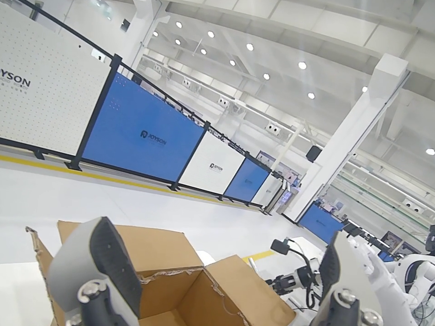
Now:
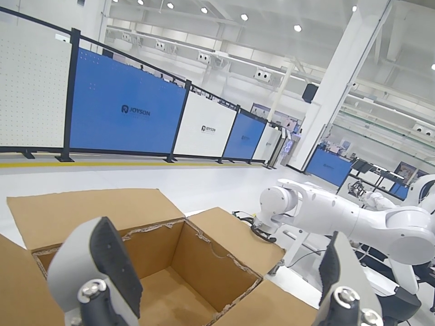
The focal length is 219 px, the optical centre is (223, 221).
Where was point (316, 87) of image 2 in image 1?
[319, 150]
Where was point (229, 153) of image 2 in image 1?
[231, 193]
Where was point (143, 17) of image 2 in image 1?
[176, 55]
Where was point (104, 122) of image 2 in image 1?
[121, 141]
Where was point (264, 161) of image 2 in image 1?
[262, 206]
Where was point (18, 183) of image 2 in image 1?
[22, 180]
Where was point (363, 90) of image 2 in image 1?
[361, 160]
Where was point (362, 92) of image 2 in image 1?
[360, 162]
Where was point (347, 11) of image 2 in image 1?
[357, 89]
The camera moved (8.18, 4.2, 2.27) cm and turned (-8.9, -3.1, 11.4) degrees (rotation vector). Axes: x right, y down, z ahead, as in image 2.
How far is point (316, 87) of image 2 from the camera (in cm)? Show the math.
Same point in image 1: (319, 150)
Lens distortion: small
With the camera's turn undone = (319, 150) rotated by (8.9, 3.1, -11.4) degrees = (320, 87)
Disparity in x = 320 − 316 = 4 px, too small to triangulate
Depth by eye ≈ 652.6 cm
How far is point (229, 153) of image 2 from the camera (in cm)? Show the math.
Same point in image 1: (231, 193)
Lens distortion: small
With the camera's turn undone = (231, 193) rotated by (8.9, 3.1, -11.4) degrees = (234, 155)
Disparity in x = 234 − 229 = 5 px, too small to triangulate
Depth by eye ≈ 470.0 cm
